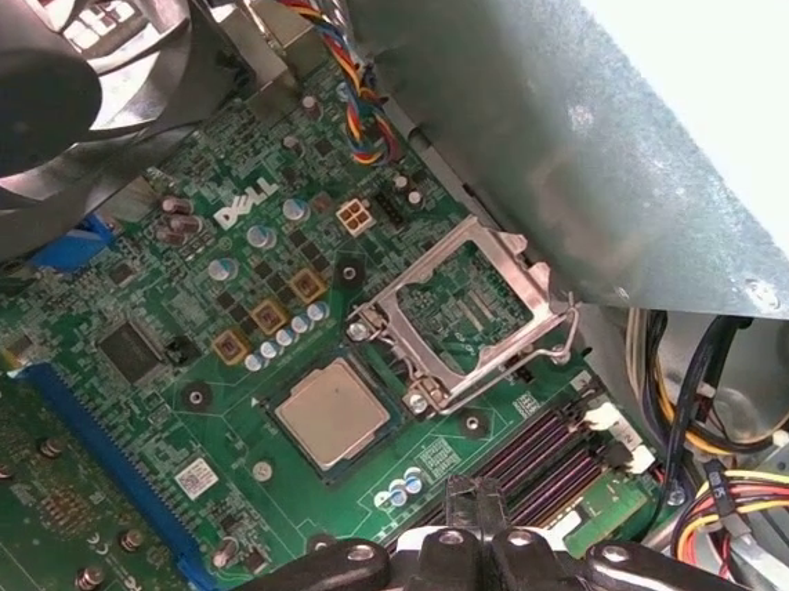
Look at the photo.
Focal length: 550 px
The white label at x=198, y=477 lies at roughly 20.8 centimeters from the camera.
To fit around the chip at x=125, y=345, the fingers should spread 2.1 centimeters.
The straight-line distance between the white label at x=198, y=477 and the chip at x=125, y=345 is 5.7 centimeters.
